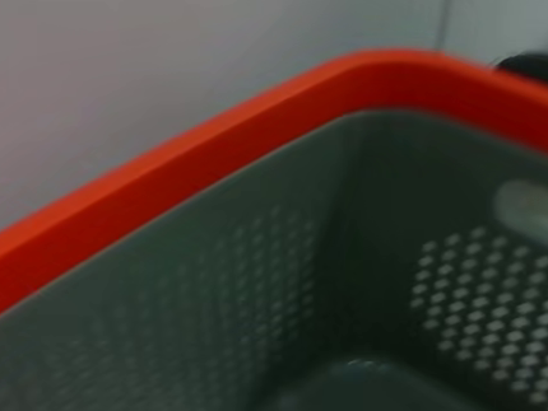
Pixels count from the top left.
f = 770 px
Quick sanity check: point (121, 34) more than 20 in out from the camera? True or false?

False.

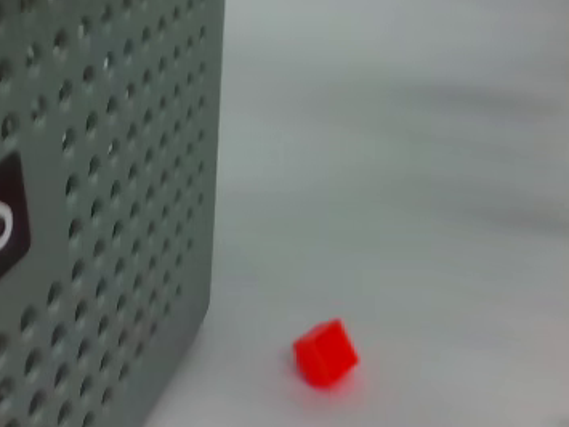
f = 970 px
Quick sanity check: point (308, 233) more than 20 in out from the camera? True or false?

False.

